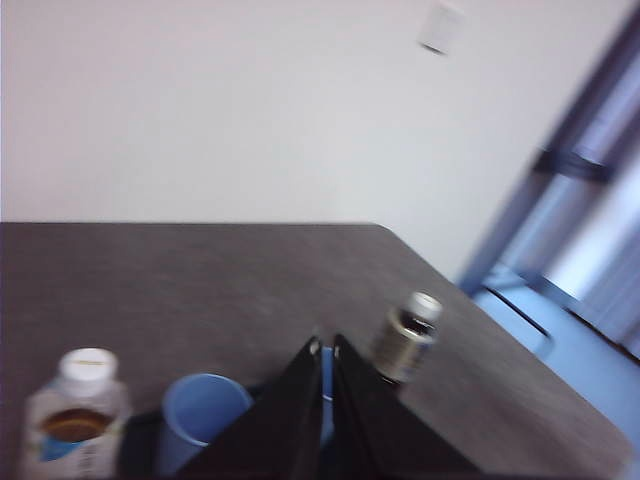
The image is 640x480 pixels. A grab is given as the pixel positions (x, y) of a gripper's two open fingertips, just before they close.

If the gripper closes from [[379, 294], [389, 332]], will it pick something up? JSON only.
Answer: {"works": false, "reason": "misses"}

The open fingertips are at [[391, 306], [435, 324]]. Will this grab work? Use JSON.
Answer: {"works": true}

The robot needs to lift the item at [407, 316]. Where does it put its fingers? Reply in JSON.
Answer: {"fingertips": [[385, 305], [446, 334]]}

